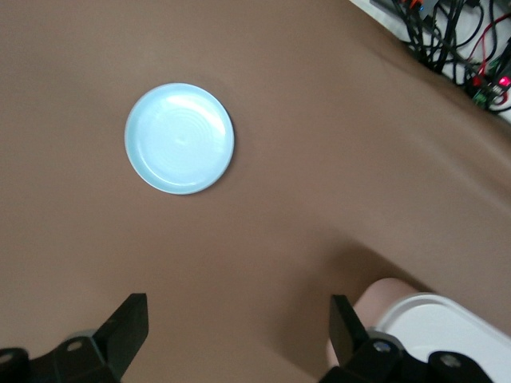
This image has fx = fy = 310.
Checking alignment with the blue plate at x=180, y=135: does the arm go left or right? left
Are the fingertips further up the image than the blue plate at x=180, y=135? no
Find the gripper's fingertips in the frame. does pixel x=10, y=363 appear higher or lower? lower
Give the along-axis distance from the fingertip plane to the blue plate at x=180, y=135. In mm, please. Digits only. 382
